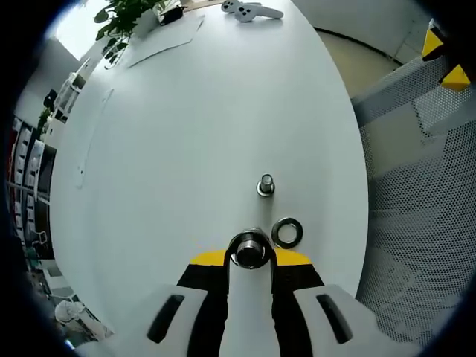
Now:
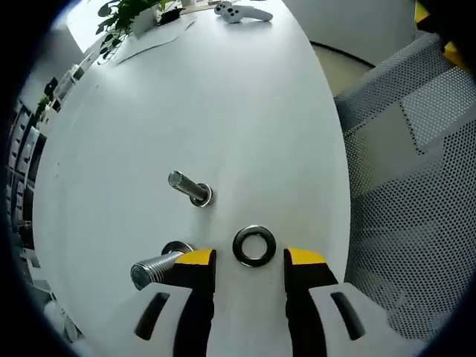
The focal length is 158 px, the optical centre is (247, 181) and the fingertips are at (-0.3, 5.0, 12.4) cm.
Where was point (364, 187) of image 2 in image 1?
[376, 170]
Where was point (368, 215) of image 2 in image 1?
[380, 197]
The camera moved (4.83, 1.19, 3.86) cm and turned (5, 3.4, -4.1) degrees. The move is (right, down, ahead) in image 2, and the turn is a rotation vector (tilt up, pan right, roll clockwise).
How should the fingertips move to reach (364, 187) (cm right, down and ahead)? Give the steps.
Same point in image 1: (376, 170)
Lens distortion: too large to triangulate
Depth ≈ 15.0 cm
Right of the camera ≈ 14.0 cm
Down from the camera ≈ 0.7 cm
Offset = (right, down, depth) - fingertips = (14.0, 0.7, 15.0) - (-0.3, 5.0, 12.4) = (14.3, -4.3, 2.6) cm
Would the fingertips close on that exact spot? no
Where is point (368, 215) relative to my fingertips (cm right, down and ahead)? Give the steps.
Same point in image 1: (380, 197)
Lens distortion: too large to triangulate
Depth ≈ 13.9 cm
Right of the camera ≈ 14.0 cm
Down from the camera ≈ 3.9 cm
Offset = (right, down, depth) - fingertips = (14.0, 3.9, 13.9) - (-0.3, 5.0, 12.4) = (14.3, -1.1, 1.5) cm
Would the fingertips close on that exact spot? no
